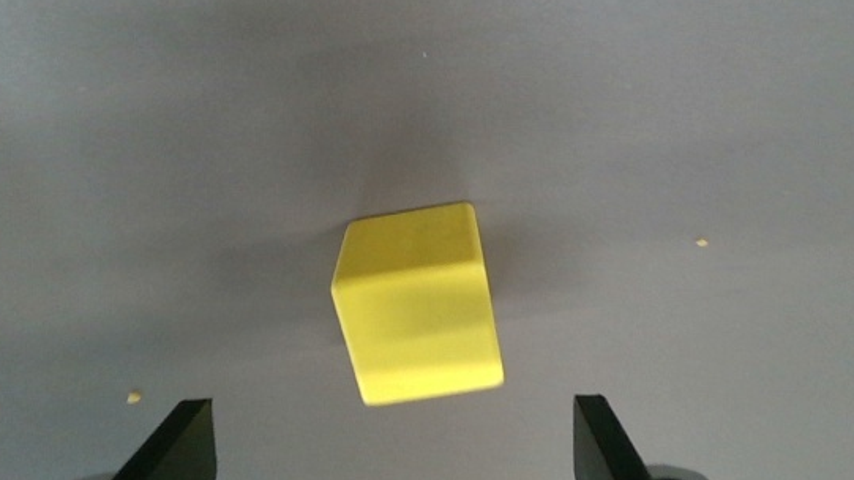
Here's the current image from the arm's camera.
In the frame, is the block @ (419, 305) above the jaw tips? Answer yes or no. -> Yes.
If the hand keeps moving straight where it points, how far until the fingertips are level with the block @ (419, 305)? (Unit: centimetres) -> Still 3.3 cm.
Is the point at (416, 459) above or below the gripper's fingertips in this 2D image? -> In the 2D image, the point at (416, 459) is below the gripper's fingertips.
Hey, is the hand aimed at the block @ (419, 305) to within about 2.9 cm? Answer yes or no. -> Yes
